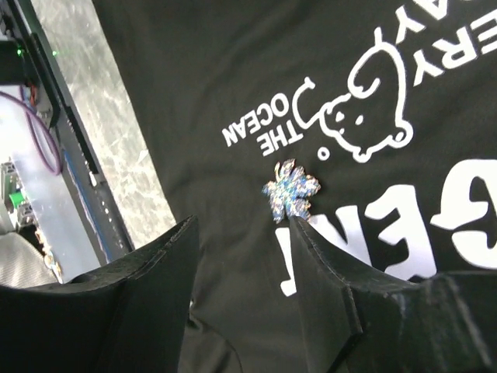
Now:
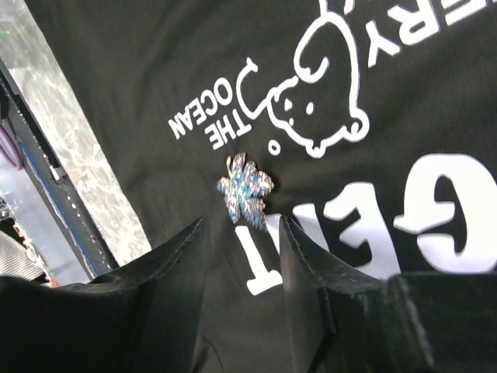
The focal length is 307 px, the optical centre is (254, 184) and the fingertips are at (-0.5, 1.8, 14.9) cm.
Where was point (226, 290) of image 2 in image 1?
[258, 291]
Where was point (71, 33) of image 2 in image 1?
[140, 52]
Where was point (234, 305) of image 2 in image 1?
[264, 306]
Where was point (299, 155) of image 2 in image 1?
[346, 160]
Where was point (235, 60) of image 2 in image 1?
[294, 78]
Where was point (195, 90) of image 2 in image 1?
[252, 103]
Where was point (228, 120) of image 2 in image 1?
[282, 129]
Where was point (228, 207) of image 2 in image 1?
[273, 208]
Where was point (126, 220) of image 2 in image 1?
[161, 224]
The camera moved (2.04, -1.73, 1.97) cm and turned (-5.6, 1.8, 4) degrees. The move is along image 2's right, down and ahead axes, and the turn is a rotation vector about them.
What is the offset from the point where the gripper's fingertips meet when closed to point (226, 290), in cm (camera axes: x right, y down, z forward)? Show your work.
Same point in image 1: (258, 291)
Lens distortion: small
Corrected for the turn = (258, 291) rotated by (5.6, -1.8, -4) degrees = (255, 258)
Disparity in y = 258 − 290 = -32 px
Pixels from centre = 258 − 184 = 74 px
Depth = (focal length × move down − pixels from centre × move ahead) ÷ disparity = (307 × (-1.73) − 74 × 1.97) ÷ (-32) = (-531.11 − 145.78) ÷ (-32) = -676.89 ÷ (-32) = 21.2 cm
Right of the camera = (x − centre x) × depth ÷ focal length = (226 − 254) × 21.2 ÷ 307 = -1.9 cm
Down from the camera = (y − centre y) × depth ÷ focal length = (290 − 184) × 21.2 ÷ 307 = 7.3 cm
Offset = (right, down, depth) − fingertips = (-1.9, 7.3, 21.2) − (-0.5, 1.8, 14.9) = (-1.4, 5.5, 6.3) cm
Between the fingers? no
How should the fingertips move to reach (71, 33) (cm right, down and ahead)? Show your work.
Same point in image 1: (140, 52)
Lens distortion: small
Corrected for the turn = (140, 52) rotated by (5.6, -1.8, -4) degrees = (112, 22)
Disparity in x = 112 − 71 = 41 px
Pixels from centre = 112 − 254 = -142 px
Depth = (focal length × move right − pixels from centre × move ahead) ÷ disparity = (307 × 2.04 − (-142) × 1.97) ÷ 41 = (626.28 − (-279.74)) ÷ 41 = 906.02 ÷ 41 = 22.1 cm
Right of the camera ≈ -13.4 cm
Down from the camera ≈ -11.1 cm
Offset = (right, down, depth) − fingertips = (-13.4, -11.1, 22.1) − (-0.5, 1.8, 14.9) = (-12.9, -12.9, 7.2) cm
Between the fingers? no
